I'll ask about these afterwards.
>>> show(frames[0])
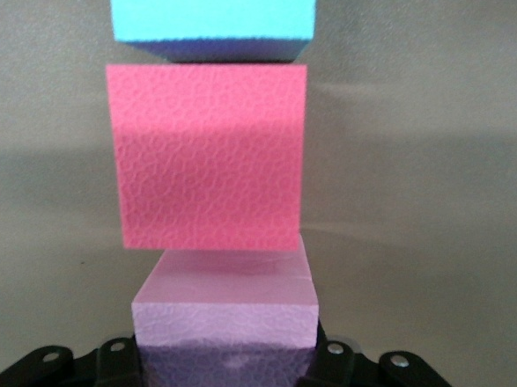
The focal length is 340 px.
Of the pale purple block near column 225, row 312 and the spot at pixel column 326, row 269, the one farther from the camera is the spot at pixel column 326, row 269.
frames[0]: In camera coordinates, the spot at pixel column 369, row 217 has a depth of 17.1 centimeters.
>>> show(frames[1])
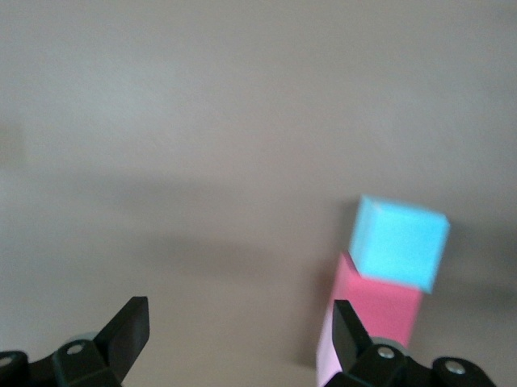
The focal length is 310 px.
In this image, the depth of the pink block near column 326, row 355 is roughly 30.2 centimeters.
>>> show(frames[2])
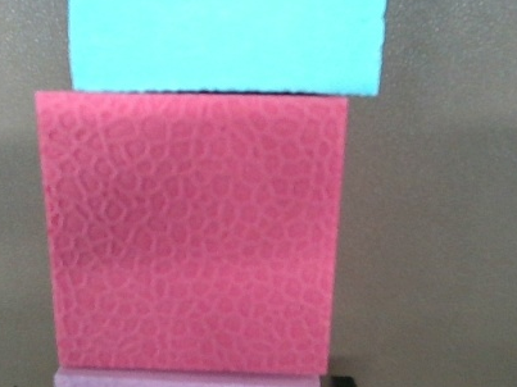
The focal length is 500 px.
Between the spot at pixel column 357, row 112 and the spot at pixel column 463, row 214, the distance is 4.7 centimeters.
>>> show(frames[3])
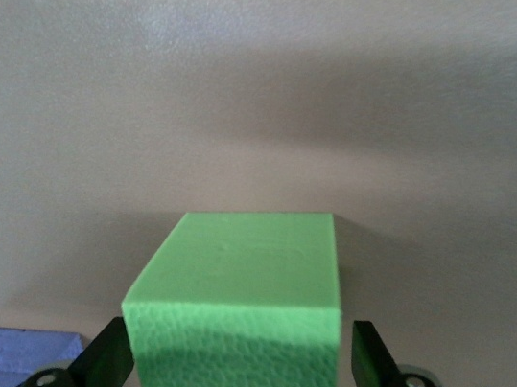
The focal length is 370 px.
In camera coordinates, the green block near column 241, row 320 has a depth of 9.8 centimeters.
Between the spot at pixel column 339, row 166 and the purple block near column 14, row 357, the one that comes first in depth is the spot at pixel column 339, row 166.
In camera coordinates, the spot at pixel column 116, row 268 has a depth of 17.2 centimeters.
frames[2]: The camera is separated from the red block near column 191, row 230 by 9.7 centimeters.
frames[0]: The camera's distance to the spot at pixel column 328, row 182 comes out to 16.7 centimeters.
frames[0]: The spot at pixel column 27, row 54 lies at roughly 15.3 centimeters from the camera.
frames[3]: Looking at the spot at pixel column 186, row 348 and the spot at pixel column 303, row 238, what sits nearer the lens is the spot at pixel column 186, row 348.
